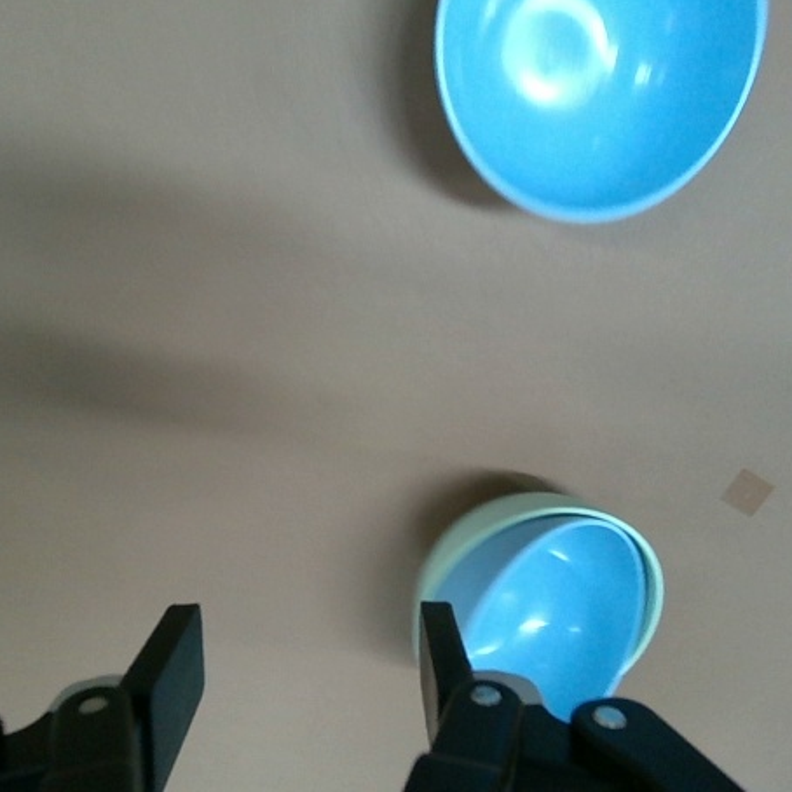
What's the z-distance of the green bowl at (463, 548) from the camera? Measure in cm. Leave out the unit.
33.5

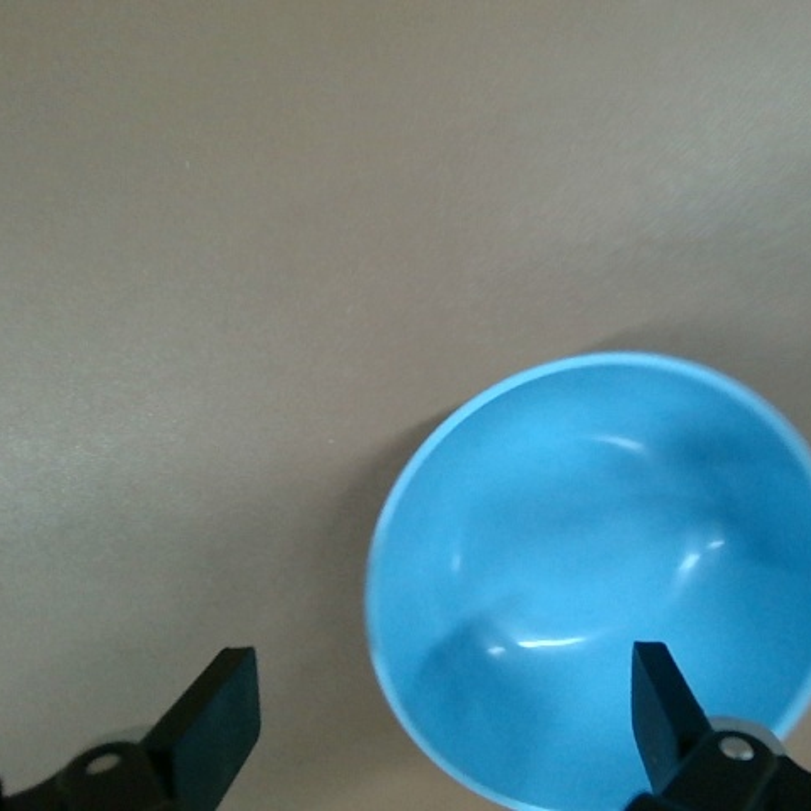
What's the z-distance of the blue bowl at (605, 575) from the camera? Measure in cm. Leave out the unit.
22.7

